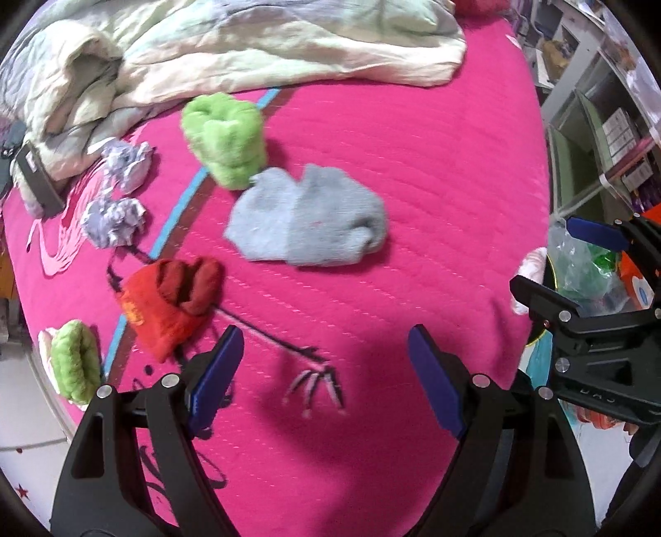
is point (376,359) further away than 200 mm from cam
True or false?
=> false
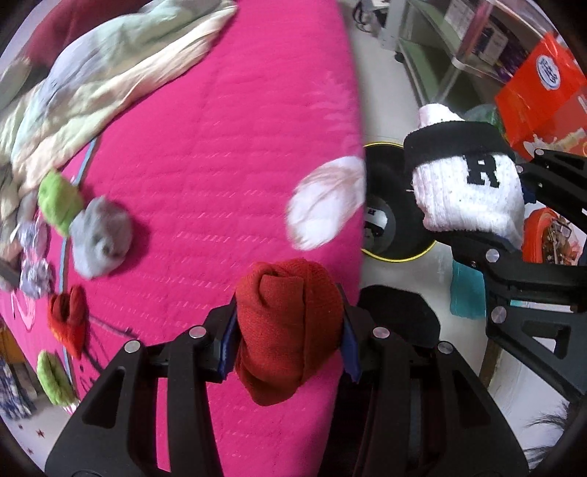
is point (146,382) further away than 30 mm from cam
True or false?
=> true
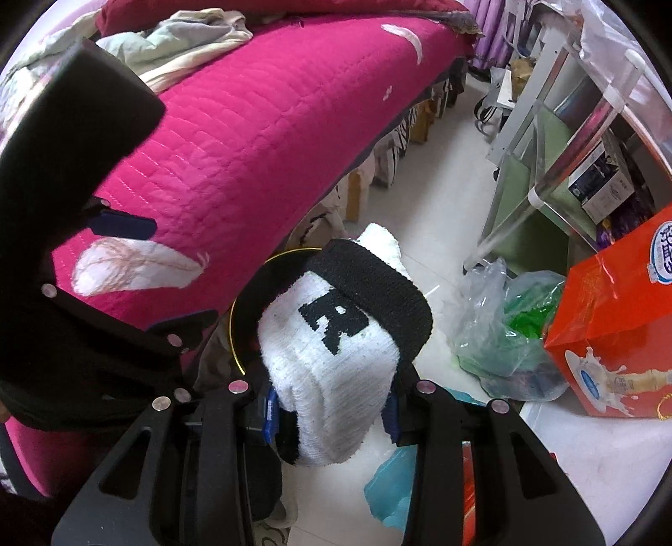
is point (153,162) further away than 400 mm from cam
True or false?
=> false
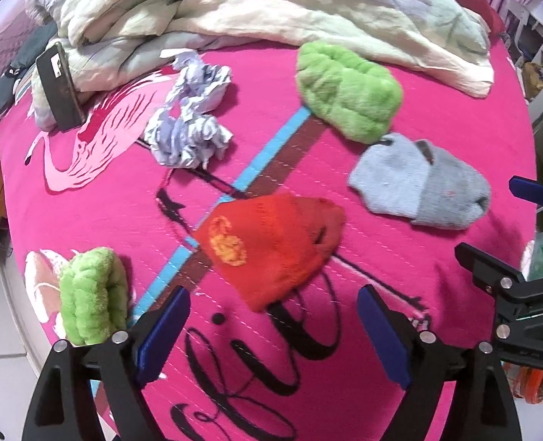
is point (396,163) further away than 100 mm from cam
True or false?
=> true
